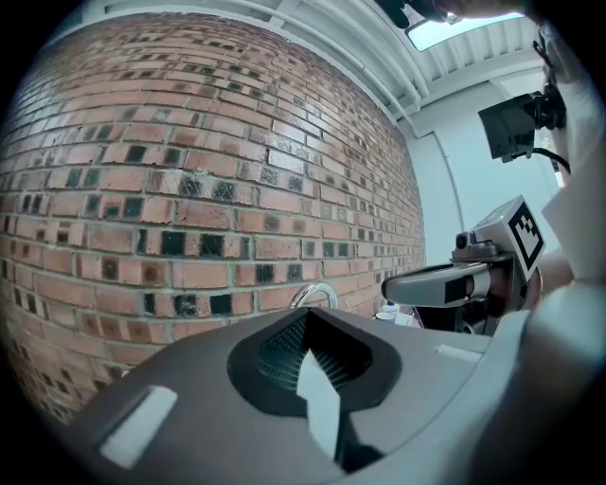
range to the spot at x=399, y=159:
95.0 centimeters.
distance camera to the spot at x=244, y=239:
29.9 centimeters.
measured depth of the spot at x=408, y=188:
98.6 centimeters.
estimated depth of the spot at x=256, y=261:
31.1 centimeters.
the spot at x=427, y=196 distance from lens:
114.1 centimeters.
the spot at x=357, y=187 distance from viewpoint:
55.0 centimeters.
